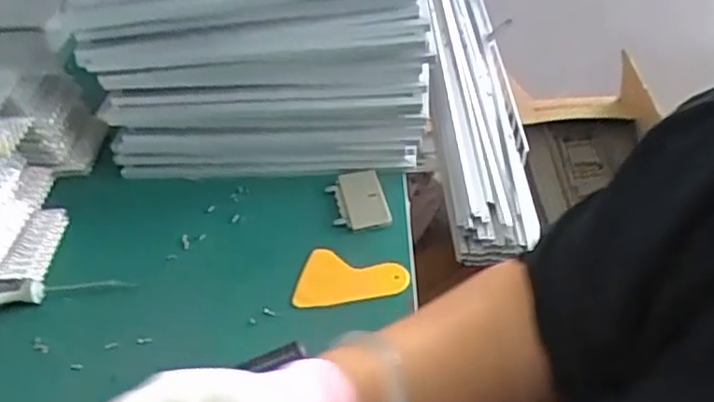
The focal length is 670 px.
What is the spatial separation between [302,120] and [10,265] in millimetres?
326

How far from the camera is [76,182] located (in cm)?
77.9

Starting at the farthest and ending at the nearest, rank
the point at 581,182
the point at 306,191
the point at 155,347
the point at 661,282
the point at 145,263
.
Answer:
the point at 581,182
the point at 306,191
the point at 145,263
the point at 155,347
the point at 661,282

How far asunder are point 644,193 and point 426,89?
411mm

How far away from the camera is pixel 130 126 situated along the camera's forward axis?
0.743 m

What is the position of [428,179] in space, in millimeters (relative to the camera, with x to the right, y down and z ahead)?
(139, -43, 1304)

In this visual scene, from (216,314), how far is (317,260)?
10.6 centimetres

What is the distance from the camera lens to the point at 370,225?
68.6 cm

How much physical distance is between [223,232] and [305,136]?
0.137 m

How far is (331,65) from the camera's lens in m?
0.703

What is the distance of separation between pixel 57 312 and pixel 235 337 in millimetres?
176

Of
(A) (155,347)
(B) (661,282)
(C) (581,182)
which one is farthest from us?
(C) (581,182)

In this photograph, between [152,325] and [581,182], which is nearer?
[152,325]

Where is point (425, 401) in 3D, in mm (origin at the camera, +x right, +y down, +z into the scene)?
(42, 121, 404)

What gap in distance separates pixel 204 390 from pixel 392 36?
43.8 cm

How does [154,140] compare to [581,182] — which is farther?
[581,182]

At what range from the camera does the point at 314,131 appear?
2.421 feet

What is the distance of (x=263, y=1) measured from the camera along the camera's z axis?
63.3 centimetres

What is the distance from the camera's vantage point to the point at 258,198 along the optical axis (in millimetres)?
732

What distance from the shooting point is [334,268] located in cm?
62.7

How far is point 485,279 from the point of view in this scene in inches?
18.06

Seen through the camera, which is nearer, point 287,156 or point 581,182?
point 287,156

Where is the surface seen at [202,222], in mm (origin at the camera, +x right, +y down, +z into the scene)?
(-164, 23, 711)
